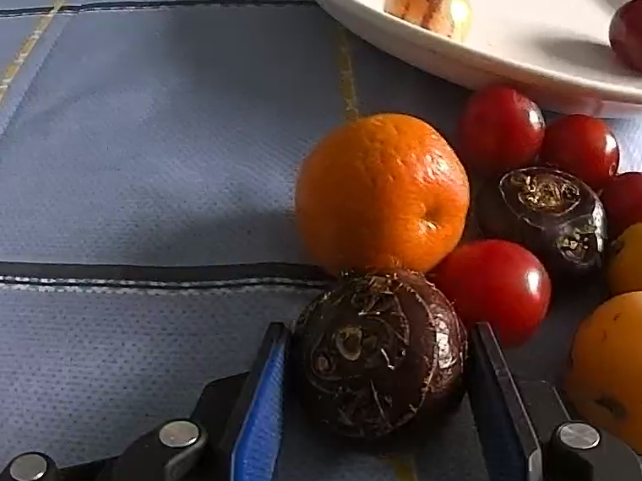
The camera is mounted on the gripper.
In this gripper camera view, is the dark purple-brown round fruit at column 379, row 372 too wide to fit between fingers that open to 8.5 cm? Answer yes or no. no
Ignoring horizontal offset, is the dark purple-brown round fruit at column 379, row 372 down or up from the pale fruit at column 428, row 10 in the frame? down
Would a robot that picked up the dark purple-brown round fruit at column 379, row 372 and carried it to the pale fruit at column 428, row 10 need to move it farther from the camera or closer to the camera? farther
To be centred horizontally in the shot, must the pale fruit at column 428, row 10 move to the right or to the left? left
